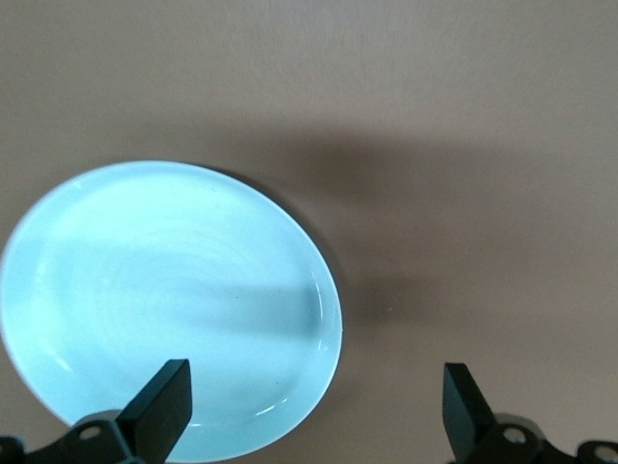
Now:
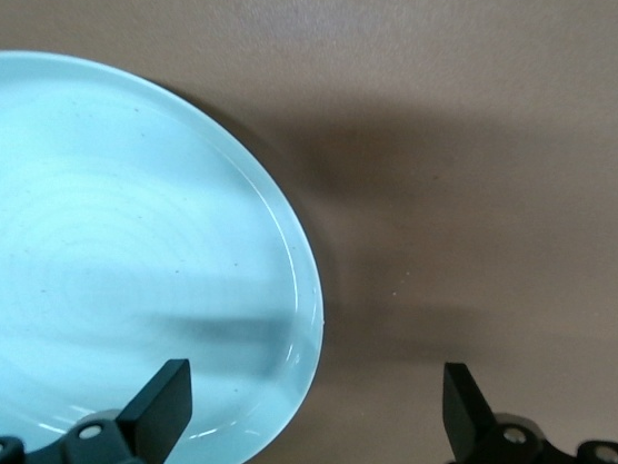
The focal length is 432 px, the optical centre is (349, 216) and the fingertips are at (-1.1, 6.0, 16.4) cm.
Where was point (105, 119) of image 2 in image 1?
[191, 196]
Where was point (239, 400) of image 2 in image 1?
[287, 381]
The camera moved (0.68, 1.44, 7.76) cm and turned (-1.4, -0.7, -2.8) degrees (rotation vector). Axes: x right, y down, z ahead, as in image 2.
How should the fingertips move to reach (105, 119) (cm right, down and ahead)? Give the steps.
Same point in image 1: (191, 196)
Lens distortion: small
With the camera's turn undone = (191, 196) rotated by (1.4, 0.7, 2.8) degrees = (198, 178)
Shift in x = 198 − 105 = 93 px
Pixels from centre = 198 − 349 = -151 px
Depth = (focal length × move right − pixels from centre × move ahead) ÷ shift = (432 × 0.68 − (-151) × 7.76) ÷ 93 = (293.76 − (-1171.76)) ÷ 93 = 1465.52 ÷ 93 = 15.8 cm
Right of the camera ≈ -9.1 cm
Down from the camera ≈ -3.6 cm
From the fingertips = (right, down, depth) − fingertips = (-9.1, -3.6, 15.8) − (-1.1, 6.0, 16.4) = (-8.0, -9.6, -0.6) cm
Between the fingers? no
